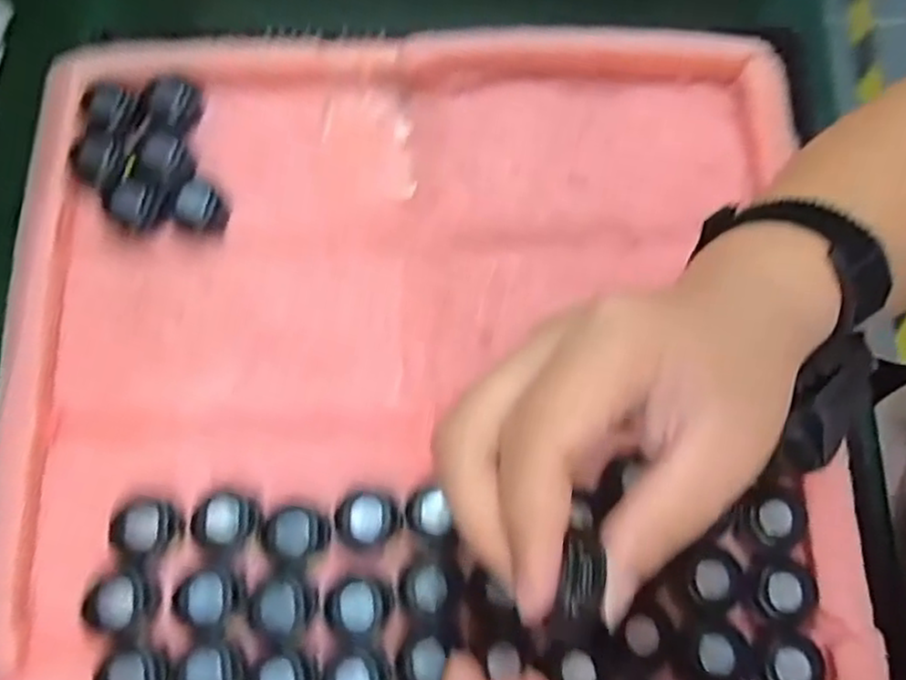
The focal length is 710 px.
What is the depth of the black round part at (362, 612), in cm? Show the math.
Edges: (324, 608), (391, 608)
Physical size ≈ 2.8 cm
Size in the image = 391 − 324 = 67 px
Distance from the camera = focal length × physical size / size in the image = 710 × 2.8 / 67 = 29.7 cm
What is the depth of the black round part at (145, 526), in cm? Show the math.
Edges: (109, 526), (183, 526)
Physical size ≈ 3.2 cm
Size in the image = 183 − 109 = 74 px
Distance from the camera = focal length × physical size / size in the image = 710 × 3.2 / 74 = 30.7 cm
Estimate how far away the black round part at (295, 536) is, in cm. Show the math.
Edges: (263, 533), (328, 533)
Physical size ≈ 2.8 cm
Size in the image = 328 − 263 = 65 px
Distance from the camera = focal length × physical size / size in the image = 710 × 2.8 / 65 = 30.6 cm
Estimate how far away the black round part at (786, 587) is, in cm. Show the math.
Edges: (756, 591), (816, 591)
Physical size ≈ 2.5 cm
Size in the image = 816 − 756 = 60 px
Distance from the camera = focal length × physical size / size in the image = 710 × 2.5 / 60 = 29.6 cm
